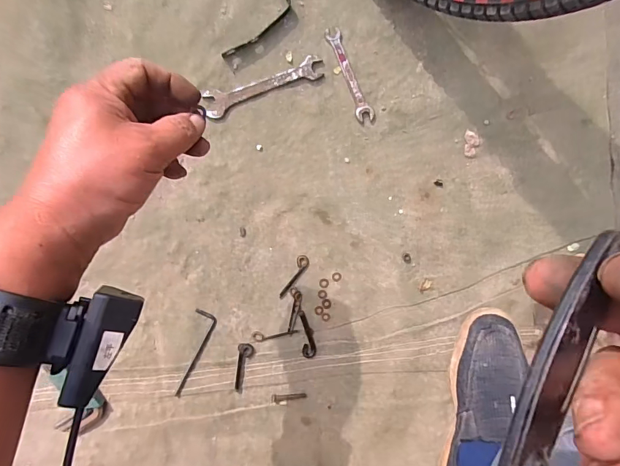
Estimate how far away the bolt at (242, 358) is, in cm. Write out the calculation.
Edges: (245, 343), (240, 393)
Actual span across the view ≈ 6.5 cm
Apparent span = √((245 - 240)² + (393 - 343)²) = 50 px
Focal length ≈ 420 px
Distance from the camera = focal length · actual span / apparent span = 420 · 6.5 / 50 = 54.6 cm
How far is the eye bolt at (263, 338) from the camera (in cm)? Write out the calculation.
Edges: (251, 334), (298, 332)
Actual span across the view ≈ 6.0 cm
Apparent span = √((298 - 251)² + (334 - 332)²) = 47 px
Distance from the camera = focal length · actual span / apparent span = 420 · 6.0 / 47 = 53.6 cm
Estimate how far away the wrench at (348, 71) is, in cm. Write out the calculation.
Edges: (330, 30), (368, 121)
Actual span across the view ≈ 12.1 cm
Apparent span = √((368 - 330)² + (121 - 30)²) = 99 px
Distance from the camera = focal length · actual span / apparent span = 420 · 12.1 / 99 = 51.3 cm
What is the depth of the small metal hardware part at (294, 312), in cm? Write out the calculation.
Edges: (296, 288), (293, 331)
Actual span across the view ≈ 5.6 cm
Apparent span = √((296 - 293)² + (331 - 288)²) = 43 px
Distance from the camera = focal length · actual span / apparent span = 420 · 5.6 / 43 = 54.7 cm
